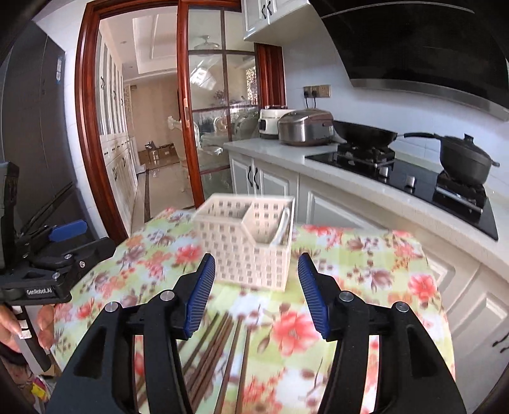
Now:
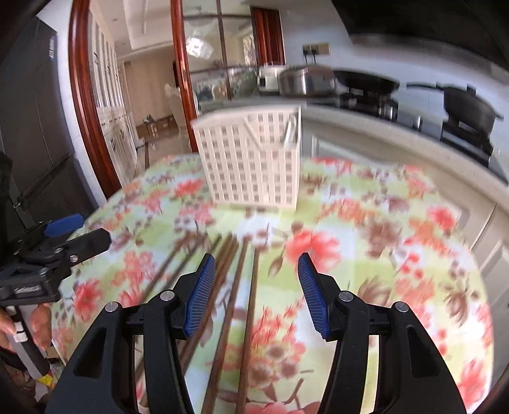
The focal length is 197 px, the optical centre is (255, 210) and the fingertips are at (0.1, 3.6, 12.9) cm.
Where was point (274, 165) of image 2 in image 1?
[266, 258]
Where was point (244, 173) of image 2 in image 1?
[239, 259]
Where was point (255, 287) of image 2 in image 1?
[246, 360]
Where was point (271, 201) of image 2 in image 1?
[263, 283]
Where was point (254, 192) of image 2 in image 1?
[249, 275]
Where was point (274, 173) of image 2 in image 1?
[266, 264]
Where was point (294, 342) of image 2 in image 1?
[273, 402]
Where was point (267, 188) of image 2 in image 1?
[260, 273]
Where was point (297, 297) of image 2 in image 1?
[279, 369]
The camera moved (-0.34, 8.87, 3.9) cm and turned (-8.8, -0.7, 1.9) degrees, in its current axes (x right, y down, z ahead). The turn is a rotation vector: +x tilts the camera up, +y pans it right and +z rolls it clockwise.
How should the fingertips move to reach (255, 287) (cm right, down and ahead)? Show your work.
In image 1: (246, 360)
Lens distortion: too large to triangulate
Depth by eye ≈ 20.5 cm
Right of the camera ≈ 0.0 cm
Down from the camera ≈ 8.4 cm
Offset = (right, down, depth) − fingertips = (0.0, 8.4, 20.5) − (0.1, 3.6, 12.9) = (-0.1, 4.8, 7.6) cm
Would closing now pinch that exact spot? no
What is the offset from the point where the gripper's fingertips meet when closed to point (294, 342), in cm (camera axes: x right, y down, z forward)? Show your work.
In image 1: (273, 402)
Lens distortion: too large to triangulate
Depth by eye ≈ 15.1 cm
Right of the camera ≈ 3.6 cm
Down from the camera ≈ 12.3 cm
Offset = (right, down, depth) − fingertips = (3.6, 12.3, 15.1) − (0.1, 3.6, 12.9) = (3.5, 8.7, 2.2) cm
Would closing now pinch that exact spot? no
